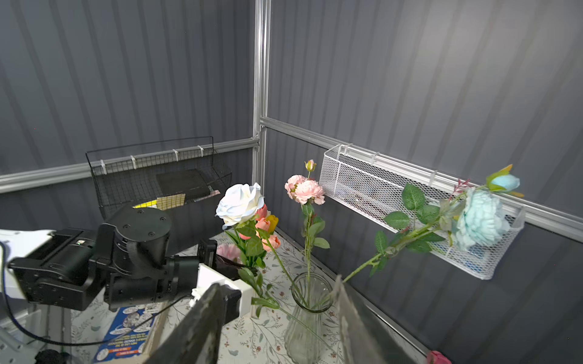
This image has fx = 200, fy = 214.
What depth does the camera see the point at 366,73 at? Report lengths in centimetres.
I'd estimate 54.7 centimetres.

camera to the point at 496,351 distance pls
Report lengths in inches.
Its depth is about 18.3 inches.

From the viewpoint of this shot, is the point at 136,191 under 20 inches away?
No.

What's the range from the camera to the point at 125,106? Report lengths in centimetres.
Its depth is about 58.8 centimetres.

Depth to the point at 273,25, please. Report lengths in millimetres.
It's roughly 750 millimetres from the lens.

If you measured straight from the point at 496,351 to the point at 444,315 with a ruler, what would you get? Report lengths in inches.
Roughly 4.0 inches.

